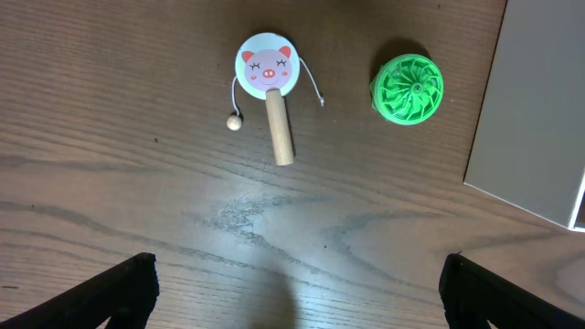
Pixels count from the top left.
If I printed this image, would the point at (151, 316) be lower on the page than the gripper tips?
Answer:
yes
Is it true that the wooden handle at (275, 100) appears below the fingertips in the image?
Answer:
no
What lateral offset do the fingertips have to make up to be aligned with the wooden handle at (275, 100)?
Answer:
1.4 cm left
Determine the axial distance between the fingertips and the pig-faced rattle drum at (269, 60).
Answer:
16.7 cm
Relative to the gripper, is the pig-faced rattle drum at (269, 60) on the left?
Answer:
yes
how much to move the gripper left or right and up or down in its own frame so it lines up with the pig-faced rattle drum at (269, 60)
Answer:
1.9 cm left and 4.4 cm up
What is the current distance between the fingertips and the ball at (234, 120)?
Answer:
16.5 cm
